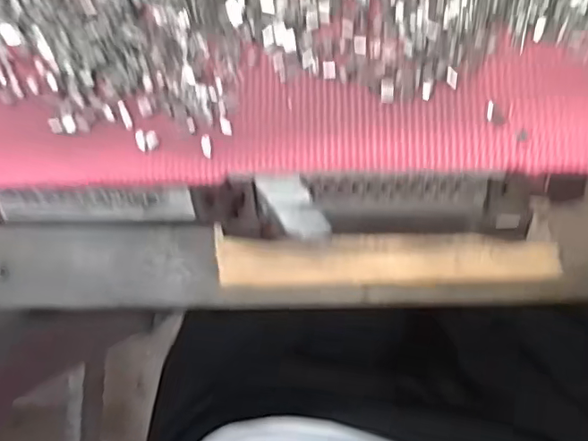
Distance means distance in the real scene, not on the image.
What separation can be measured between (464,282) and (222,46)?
179 millimetres

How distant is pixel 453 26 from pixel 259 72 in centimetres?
10.3

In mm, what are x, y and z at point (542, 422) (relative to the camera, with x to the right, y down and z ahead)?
(166, 135, 341)

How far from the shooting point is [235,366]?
43.2 centimetres

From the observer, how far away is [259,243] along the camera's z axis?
0.285 meters

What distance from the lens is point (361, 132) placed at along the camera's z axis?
271 millimetres

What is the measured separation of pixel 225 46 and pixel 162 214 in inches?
3.73

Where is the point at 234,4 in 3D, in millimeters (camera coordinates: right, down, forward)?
(-30, -115, 288)

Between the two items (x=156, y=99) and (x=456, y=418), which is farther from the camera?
(x=456, y=418)

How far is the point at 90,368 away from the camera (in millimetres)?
906

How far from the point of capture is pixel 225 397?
1.395ft

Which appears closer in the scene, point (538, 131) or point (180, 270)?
point (538, 131)

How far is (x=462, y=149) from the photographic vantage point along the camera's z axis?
0.849ft

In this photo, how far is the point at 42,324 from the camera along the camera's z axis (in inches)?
32.13

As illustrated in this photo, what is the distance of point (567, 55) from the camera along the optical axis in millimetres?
250

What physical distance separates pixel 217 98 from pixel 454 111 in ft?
0.406

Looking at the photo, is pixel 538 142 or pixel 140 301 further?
pixel 140 301

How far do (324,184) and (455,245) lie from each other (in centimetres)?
7.4

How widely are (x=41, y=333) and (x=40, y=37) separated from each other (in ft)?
1.990

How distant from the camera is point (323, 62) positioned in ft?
0.908

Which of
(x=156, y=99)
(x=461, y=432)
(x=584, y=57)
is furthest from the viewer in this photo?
(x=461, y=432)

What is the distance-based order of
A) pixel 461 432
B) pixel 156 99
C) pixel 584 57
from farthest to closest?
pixel 461 432 > pixel 156 99 > pixel 584 57

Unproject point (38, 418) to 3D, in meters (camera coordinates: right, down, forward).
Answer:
(-0.458, 0.361, 1.068)
